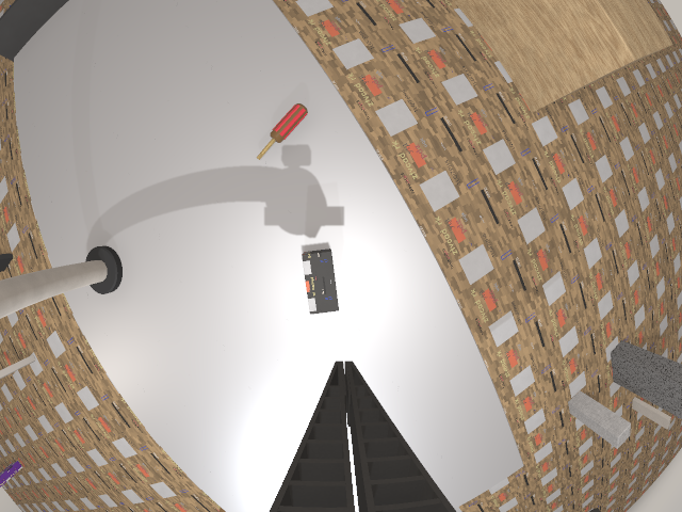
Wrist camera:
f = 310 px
1. Tell me the distance from the viewpoint to the surface at [256, 140]. Say it as you would aloud.
forty-seven centimetres
2. The screwdriver at [286, 126] to the box at [320, 281], how far? Say it as you would aloud.
twenty-four centimetres
3. What distance is there between the surface at [597, 117] and the surface at [578, 257]? Say it as you would aloud.
seventy-nine centimetres
4. Camera-to-box at [320, 281] range? Say it as you would aloud.
forty-three centimetres
5. Estimate, in the real 3D scene, the distance from the surface at [269, 140] to the surface at [482, 149]. Say it as you would aloud.
ninety-seven centimetres
